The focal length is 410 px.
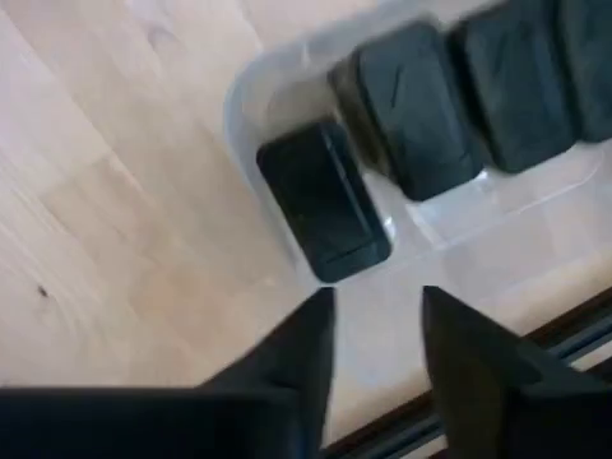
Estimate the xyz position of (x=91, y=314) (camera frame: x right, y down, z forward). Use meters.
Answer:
(-0.122, 0.048, 0.245)

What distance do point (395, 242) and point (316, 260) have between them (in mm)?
102

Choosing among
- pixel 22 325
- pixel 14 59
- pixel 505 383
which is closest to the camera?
pixel 505 383

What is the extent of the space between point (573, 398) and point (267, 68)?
19.6cm

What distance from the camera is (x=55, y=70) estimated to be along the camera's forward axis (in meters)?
0.204

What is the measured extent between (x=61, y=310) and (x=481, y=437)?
0.796 ft

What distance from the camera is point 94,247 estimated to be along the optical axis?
23.3 centimetres

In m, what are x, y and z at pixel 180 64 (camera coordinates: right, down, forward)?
(-0.061, -0.080, 0.206)

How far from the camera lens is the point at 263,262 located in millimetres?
241

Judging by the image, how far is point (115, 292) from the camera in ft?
0.794

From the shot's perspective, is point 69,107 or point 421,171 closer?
point 421,171

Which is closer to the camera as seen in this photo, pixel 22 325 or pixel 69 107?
pixel 69 107

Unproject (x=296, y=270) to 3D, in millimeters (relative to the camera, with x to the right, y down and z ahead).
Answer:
(-5, 24, 243)

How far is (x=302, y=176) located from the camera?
0.142 metres

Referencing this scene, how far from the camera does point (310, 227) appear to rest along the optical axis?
0.147 m

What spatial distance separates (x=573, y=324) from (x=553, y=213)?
0.075 m

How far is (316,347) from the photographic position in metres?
0.071

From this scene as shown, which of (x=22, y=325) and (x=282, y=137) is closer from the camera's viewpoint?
(x=282, y=137)

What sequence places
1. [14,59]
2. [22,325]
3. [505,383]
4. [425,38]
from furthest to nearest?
[22,325], [14,59], [425,38], [505,383]

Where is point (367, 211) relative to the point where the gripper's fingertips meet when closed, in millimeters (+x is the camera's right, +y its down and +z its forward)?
(3, -25, 39)

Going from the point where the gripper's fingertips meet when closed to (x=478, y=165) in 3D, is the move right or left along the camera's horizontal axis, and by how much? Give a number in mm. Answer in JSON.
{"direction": "right", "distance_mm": 41}

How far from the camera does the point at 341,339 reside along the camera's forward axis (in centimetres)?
26.0

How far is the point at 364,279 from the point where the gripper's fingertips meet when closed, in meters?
0.141

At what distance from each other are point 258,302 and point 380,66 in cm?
16.1

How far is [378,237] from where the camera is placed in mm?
150

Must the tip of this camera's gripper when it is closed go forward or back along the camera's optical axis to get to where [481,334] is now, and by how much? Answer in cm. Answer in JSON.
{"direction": "back", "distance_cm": 3.3}

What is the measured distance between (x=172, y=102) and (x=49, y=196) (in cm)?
8.2
